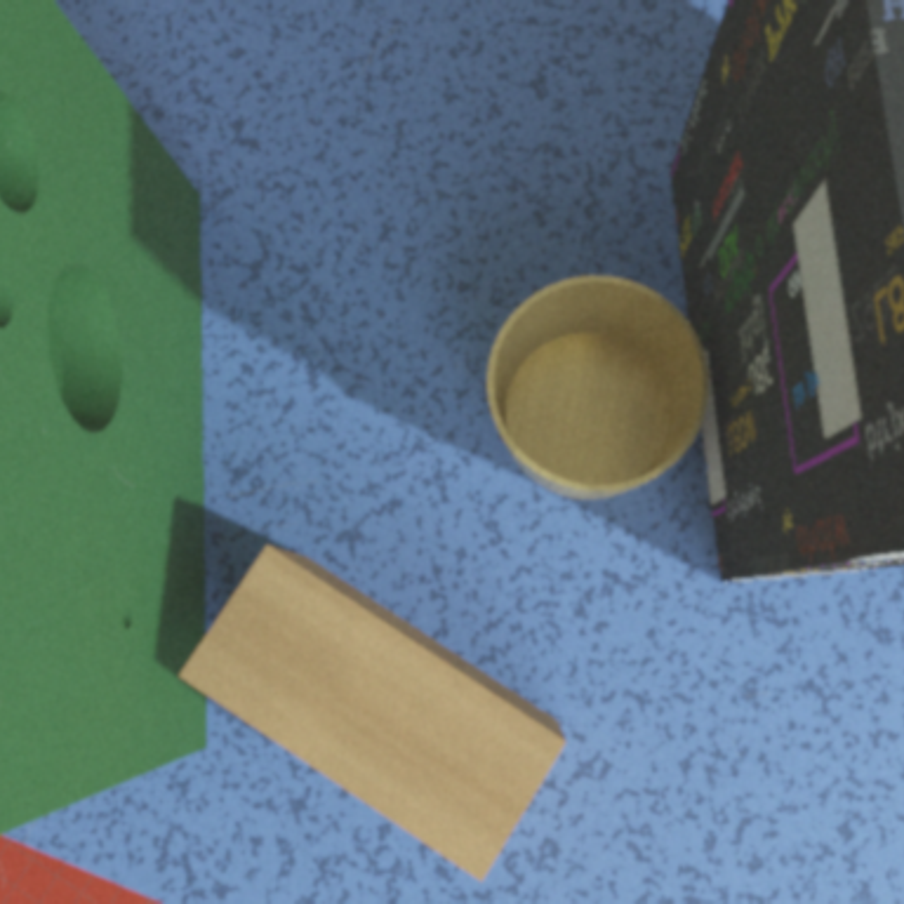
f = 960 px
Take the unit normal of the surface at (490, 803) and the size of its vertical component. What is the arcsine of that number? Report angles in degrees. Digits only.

90

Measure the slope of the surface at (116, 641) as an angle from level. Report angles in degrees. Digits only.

90

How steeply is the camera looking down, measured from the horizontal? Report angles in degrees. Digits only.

80

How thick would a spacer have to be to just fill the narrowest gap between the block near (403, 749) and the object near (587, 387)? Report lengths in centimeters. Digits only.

5.4

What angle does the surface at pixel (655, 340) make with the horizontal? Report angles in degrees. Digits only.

85

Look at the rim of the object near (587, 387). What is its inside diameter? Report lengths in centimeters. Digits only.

5.7

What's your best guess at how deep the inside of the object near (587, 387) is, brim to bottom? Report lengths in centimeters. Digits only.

4.0

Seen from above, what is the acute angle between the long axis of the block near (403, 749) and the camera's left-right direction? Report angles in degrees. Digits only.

33

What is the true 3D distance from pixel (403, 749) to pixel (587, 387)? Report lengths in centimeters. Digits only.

12.4

